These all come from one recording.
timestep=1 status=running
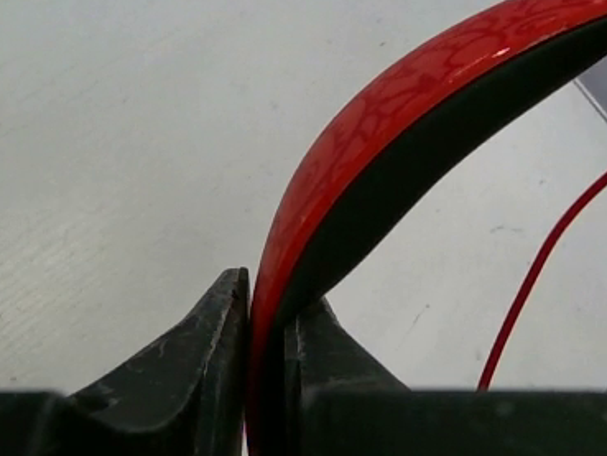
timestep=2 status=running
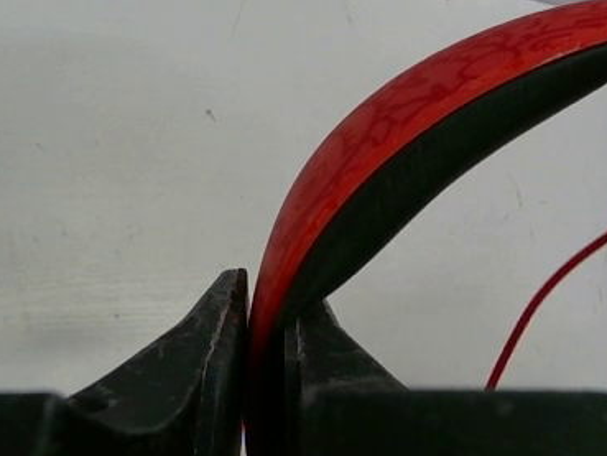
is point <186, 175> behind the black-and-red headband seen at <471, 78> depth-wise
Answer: Yes.
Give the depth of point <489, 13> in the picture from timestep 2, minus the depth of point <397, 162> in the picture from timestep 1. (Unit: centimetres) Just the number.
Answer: 56.6
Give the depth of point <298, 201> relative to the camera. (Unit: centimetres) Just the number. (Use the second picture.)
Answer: 11.2
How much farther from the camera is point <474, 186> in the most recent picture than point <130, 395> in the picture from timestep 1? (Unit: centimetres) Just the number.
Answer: 52.3
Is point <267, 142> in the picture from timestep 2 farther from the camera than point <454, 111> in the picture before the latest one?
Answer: Yes.
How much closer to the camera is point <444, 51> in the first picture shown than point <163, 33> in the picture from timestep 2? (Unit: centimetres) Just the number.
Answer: 37.5
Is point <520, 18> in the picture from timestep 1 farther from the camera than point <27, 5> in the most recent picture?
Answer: No.
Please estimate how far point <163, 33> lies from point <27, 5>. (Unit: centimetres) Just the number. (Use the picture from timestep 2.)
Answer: 9.6
